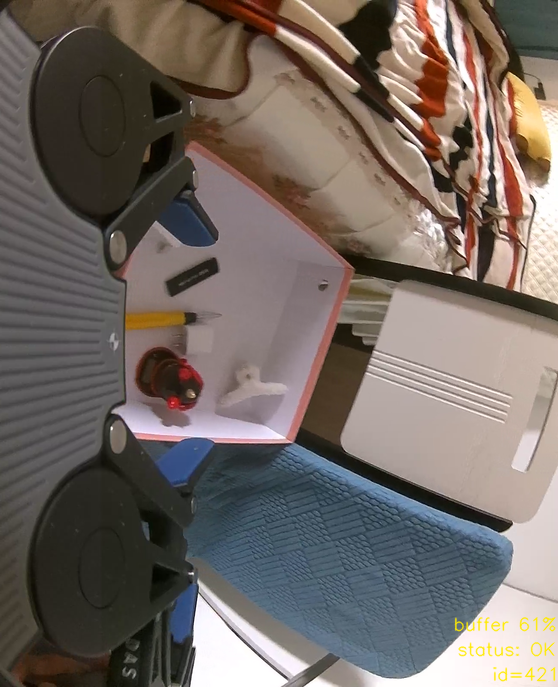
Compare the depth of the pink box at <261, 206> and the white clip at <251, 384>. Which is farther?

The white clip.

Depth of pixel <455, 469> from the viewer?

Approx. 39.6 centimetres.

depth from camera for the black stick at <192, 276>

Approx. 42.1 centimetres.

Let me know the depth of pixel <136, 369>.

Approx. 40.2 centimetres.

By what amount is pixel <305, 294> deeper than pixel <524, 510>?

Approx. 23.5 centimetres.

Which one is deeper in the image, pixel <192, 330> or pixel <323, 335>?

Pixel <323, 335>.

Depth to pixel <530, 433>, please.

Approx. 35.2 centimetres.

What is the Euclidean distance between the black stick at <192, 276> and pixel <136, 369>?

Approx. 14.7 centimetres.

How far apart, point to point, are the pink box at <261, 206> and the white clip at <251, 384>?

Approx. 27.3 centimetres.

